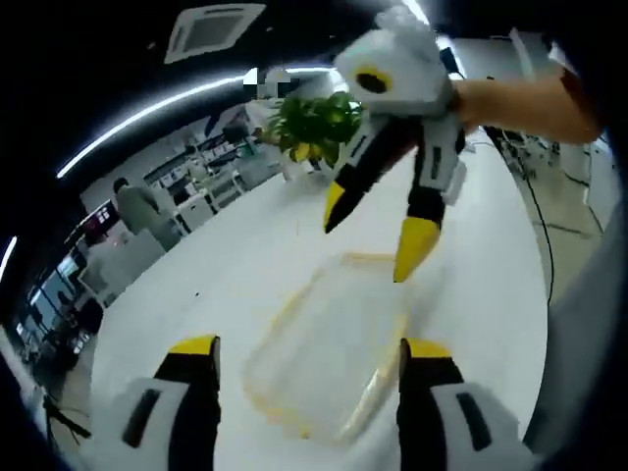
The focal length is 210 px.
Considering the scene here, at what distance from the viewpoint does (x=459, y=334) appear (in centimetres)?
16.3

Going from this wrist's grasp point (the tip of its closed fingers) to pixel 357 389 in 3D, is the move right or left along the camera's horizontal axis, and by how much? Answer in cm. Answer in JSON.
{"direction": "right", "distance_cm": 4.9}

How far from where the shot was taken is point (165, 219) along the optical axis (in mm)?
1999

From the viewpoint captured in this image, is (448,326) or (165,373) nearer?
(165,373)

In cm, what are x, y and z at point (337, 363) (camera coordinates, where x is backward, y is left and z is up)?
(-19.8, -2.9, -13.1)

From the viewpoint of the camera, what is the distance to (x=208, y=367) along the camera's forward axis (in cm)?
7.1

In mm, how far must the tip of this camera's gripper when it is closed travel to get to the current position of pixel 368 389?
116

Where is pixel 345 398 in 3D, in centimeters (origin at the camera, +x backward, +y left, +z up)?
(-16.0, -3.4, -15.3)

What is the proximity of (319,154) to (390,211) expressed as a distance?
0.284 m

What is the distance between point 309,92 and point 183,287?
643.4 centimetres

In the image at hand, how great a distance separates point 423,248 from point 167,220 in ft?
8.856

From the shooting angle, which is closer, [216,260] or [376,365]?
[376,365]

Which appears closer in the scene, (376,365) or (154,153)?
(376,365)

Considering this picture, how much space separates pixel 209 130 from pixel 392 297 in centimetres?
626.9

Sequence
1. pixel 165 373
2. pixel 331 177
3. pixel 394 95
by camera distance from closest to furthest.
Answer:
pixel 165 373 → pixel 394 95 → pixel 331 177

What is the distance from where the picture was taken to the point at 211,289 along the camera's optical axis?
0.409 m

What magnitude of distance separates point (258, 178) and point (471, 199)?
2.677 meters

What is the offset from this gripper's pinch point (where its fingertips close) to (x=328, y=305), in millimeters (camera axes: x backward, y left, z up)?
(-150, -26, -34)

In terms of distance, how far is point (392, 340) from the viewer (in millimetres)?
198

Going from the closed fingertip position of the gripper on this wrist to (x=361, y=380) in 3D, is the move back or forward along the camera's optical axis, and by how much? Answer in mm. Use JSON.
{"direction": "forward", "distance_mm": 48}

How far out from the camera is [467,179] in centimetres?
40.5

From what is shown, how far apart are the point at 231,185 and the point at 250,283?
9.724 feet

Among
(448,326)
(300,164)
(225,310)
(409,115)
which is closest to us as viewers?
(409,115)

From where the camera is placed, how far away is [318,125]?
53.1 centimetres

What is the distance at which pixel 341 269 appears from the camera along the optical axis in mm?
326

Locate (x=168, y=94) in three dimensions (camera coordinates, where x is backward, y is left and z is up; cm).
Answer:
(-236.8, 264.6, 276.2)

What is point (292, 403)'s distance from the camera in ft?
0.558
